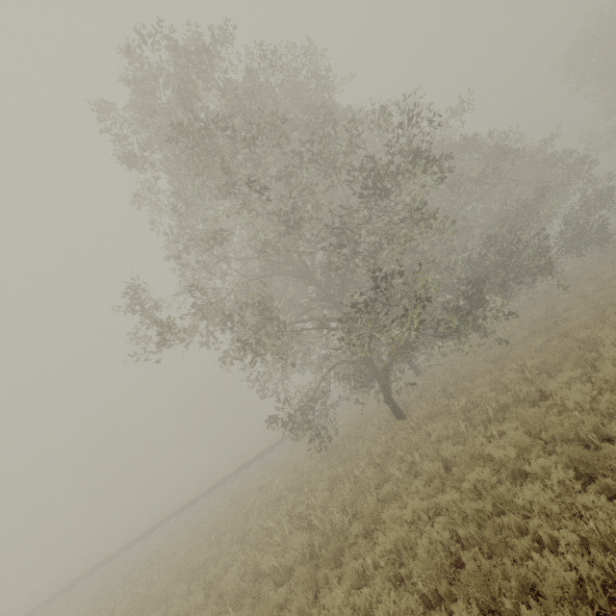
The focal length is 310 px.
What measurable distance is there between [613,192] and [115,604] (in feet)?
105

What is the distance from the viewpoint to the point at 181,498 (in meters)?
31.9

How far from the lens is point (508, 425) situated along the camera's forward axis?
780 centimetres

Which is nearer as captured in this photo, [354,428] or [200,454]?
[354,428]

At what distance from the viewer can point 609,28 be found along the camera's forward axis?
81.6ft

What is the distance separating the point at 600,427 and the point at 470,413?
405cm

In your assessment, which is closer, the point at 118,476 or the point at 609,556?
the point at 609,556

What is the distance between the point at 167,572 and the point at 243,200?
1512cm

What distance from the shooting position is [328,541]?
7.89 m

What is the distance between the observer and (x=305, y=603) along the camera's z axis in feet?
19.2

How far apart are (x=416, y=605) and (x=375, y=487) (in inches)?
169

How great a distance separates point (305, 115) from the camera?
11336 mm

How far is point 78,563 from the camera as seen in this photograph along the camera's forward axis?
31125 millimetres

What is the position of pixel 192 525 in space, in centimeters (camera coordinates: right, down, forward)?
(-645, 1217, 1727)

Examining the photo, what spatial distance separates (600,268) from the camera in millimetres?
17625

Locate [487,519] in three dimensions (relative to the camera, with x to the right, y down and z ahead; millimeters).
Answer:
(3381, 3979, 5801)

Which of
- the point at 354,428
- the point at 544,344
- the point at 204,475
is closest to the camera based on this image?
the point at 544,344

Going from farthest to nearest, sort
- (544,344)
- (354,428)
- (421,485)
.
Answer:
(354,428) > (544,344) > (421,485)

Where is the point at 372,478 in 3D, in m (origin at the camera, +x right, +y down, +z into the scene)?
(1.89, 5.05, 9.10)

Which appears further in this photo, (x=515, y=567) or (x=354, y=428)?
(x=354, y=428)

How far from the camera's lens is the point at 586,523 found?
14.9 ft
